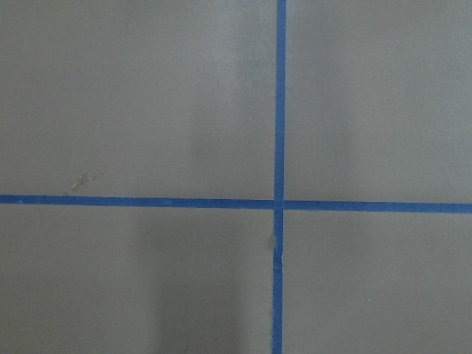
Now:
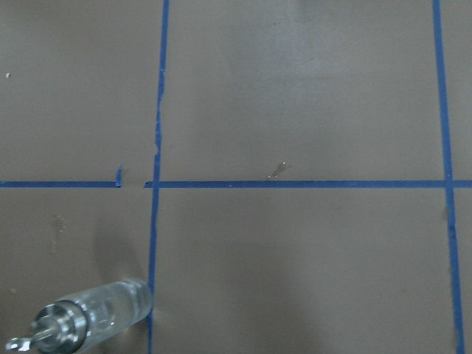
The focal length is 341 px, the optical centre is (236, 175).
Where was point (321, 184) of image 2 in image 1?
[130, 202]
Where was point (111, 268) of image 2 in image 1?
out of view
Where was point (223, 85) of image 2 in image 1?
[22, 73]
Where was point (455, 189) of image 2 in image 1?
[285, 211]
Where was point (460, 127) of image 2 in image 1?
[297, 136]
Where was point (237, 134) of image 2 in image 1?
[34, 135]
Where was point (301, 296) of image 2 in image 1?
[95, 342]
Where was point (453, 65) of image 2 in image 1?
[295, 57]
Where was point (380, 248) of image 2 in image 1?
[193, 283]
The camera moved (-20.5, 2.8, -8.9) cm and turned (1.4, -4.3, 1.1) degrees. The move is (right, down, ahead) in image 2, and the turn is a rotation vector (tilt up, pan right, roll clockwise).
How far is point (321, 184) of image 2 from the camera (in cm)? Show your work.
Match in image 1: (130, 202)
Lens distortion: small
With the camera's turn undone = (130, 202) rotated by (-1.4, 4.3, -1.1) degrees = (158, 212)
Disparity in x = 158 - 321 = -163 px
Pixels from centre = 158 - 236 = -78 px
Depth = (focal length · move right - pixels from centre · move ahead) / disparity = (341 · (-20.5) - (-78) · (-8.9)) / (-163) = (-6990.5 - 694.2) / (-163) = -7684.7 / (-163) = 47.1 cm
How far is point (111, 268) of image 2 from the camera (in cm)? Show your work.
Match in image 1: out of view, so can't triangulate
Estimated depth ≈ 50.0 cm
